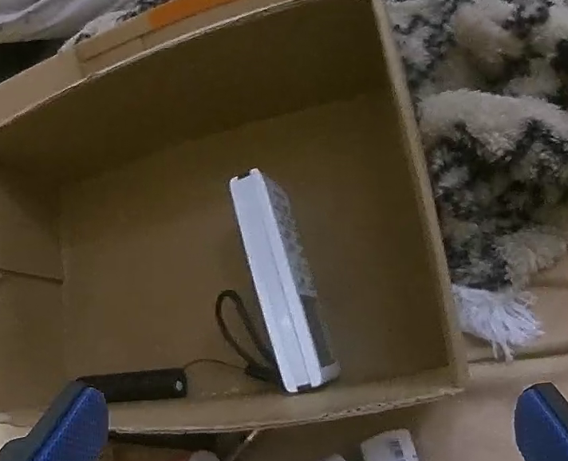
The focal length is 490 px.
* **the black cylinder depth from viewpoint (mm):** 302
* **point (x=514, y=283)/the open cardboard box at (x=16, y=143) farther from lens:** open cardboard box at (x=16, y=143)
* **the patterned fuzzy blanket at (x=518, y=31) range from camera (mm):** 256
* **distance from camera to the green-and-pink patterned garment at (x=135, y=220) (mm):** Not in this picture
